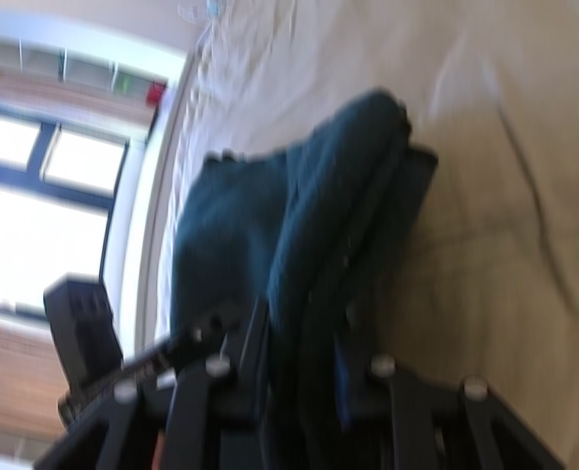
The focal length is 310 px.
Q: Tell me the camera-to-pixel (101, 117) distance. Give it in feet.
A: 6.3 feet.
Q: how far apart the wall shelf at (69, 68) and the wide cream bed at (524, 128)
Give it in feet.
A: 8.7 feet.
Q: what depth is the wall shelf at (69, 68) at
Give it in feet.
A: 5.4 feet.
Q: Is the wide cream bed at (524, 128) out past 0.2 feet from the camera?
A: Yes.
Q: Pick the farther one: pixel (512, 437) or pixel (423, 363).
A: Pixel (423, 363).
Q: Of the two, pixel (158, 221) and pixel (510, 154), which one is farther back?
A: Pixel (158, 221).
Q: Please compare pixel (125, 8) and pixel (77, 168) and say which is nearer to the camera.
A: Pixel (125, 8).
